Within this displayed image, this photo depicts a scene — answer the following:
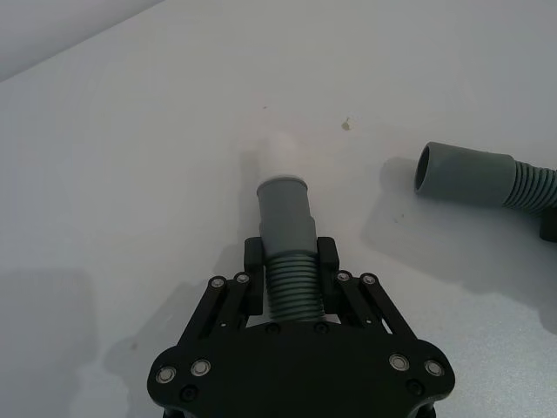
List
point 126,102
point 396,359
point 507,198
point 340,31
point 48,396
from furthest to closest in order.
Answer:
1. point 340,31
2. point 126,102
3. point 507,198
4. point 48,396
5. point 396,359

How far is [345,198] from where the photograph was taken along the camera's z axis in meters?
0.19

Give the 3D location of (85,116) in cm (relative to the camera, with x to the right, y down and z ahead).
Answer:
(-11.3, -5.5, 20.0)

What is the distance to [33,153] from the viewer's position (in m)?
0.19

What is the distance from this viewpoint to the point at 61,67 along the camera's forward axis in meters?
0.22

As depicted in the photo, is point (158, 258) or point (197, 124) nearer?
point (158, 258)

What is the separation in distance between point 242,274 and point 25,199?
0.12m

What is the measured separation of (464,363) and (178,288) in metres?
0.14

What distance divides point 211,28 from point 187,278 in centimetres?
17.7

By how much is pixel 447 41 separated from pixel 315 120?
136 mm

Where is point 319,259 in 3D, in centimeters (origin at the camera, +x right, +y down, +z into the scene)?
(1.9, 2.2, 15.6)

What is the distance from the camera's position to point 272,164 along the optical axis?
0.581ft

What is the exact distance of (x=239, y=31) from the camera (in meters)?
0.24

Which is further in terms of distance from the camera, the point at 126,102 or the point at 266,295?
the point at 126,102

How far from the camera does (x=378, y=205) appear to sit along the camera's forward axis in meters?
0.19

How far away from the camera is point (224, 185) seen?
0.612ft

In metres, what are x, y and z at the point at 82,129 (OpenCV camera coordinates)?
(-0.113, -0.047, 0.196)

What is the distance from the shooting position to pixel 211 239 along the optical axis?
0.17 m

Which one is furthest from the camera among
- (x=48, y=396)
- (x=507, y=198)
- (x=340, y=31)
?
(x=340, y=31)

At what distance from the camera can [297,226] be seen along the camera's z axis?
0.522ft

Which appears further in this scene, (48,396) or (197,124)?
(197,124)

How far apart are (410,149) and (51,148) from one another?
0.21 metres

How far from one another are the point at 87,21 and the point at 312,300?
250mm
